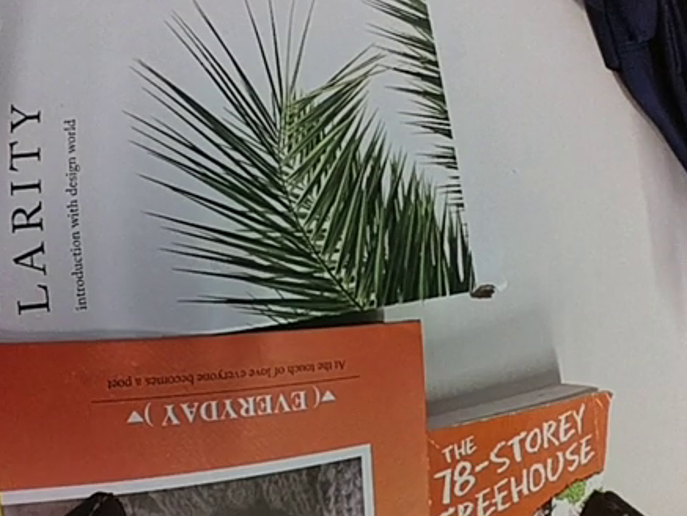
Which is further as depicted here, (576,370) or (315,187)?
(576,370)

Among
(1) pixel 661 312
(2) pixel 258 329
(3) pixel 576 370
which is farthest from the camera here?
(1) pixel 661 312

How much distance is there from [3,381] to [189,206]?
91 millimetres

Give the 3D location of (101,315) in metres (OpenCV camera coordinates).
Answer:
(-0.084, 0.020, 0.171)

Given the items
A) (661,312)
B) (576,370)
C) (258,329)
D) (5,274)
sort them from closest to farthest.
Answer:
1. (5,274)
2. (258,329)
3. (576,370)
4. (661,312)

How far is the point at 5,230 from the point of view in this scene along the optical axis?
159mm

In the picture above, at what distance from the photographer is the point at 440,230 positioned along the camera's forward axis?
23.4cm

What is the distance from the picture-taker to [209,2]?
198 millimetres

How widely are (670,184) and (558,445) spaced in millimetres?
270

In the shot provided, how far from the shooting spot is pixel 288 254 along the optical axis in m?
0.203

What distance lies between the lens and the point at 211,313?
0.620 feet

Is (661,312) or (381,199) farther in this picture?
(661,312)

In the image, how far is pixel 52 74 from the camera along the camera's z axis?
0.169m

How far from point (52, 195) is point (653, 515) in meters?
0.460

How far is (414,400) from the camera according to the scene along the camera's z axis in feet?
0.738

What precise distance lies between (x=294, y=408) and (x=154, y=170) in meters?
0.103

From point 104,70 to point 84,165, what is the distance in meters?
0.038

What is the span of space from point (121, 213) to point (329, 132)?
0.089 m

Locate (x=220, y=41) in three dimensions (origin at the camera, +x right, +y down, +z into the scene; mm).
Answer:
(-49, -86, 199)

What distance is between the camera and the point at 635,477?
1.121ft

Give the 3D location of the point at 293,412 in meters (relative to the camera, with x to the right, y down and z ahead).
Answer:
(-0.020, 0.060, 0.200)

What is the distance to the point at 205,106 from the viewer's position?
19.4cm

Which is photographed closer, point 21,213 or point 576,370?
point 21,213
